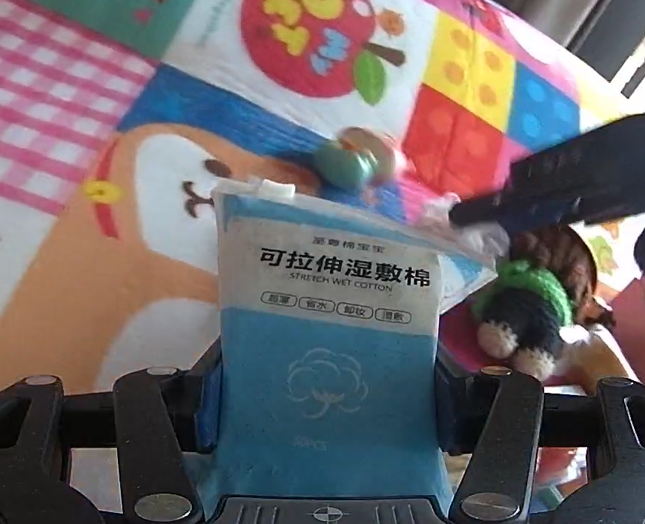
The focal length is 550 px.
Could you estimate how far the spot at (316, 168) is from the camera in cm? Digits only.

36.7

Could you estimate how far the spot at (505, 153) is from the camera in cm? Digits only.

49.2

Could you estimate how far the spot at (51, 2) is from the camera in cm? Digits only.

33.5

